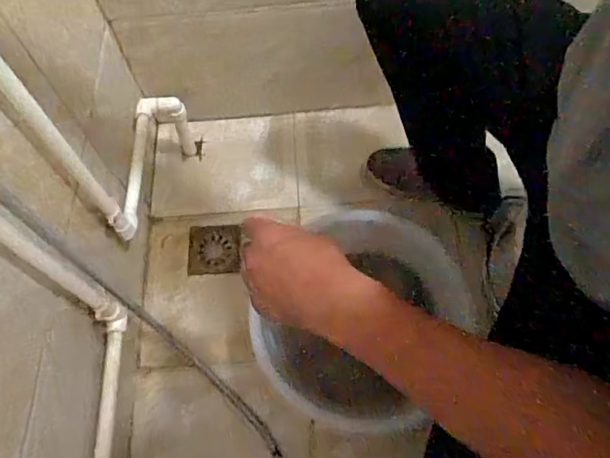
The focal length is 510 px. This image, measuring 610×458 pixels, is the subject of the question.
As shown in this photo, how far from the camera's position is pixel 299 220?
3.298 feet

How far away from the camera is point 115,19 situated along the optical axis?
2.832ft

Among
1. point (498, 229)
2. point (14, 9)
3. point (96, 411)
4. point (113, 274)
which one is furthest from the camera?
point (113, 274)

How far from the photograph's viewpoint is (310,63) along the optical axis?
988 mm

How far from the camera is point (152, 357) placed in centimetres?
92.2

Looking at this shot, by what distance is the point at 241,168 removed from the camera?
1080mm

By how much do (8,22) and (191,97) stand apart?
442 millimetres

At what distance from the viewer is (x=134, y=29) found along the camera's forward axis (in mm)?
885

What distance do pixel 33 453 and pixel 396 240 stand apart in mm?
584

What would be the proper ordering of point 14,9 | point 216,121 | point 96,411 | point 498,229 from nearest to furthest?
point 14,9, point 96,411, point 498,229, point 216,121

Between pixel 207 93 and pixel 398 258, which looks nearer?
pixel 398 258

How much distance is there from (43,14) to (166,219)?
45.5 cm

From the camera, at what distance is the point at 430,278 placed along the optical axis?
0.784 m

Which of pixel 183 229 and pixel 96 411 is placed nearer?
pixel 96 411

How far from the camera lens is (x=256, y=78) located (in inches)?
39.86

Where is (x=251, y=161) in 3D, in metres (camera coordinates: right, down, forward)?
(-0.114, -0.145, 1.086)

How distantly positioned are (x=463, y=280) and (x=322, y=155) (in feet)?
1.421

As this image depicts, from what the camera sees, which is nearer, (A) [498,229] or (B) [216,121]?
(A) [498,229]

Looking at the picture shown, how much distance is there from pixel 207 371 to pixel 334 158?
498 millimetres

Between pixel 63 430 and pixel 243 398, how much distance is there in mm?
310

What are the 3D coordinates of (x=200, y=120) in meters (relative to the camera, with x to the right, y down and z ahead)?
(-0.232, -0.241, 1.120)

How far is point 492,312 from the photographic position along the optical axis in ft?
2.443

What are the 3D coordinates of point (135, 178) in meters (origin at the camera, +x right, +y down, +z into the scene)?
(-0.302, -0.090, 0.900)
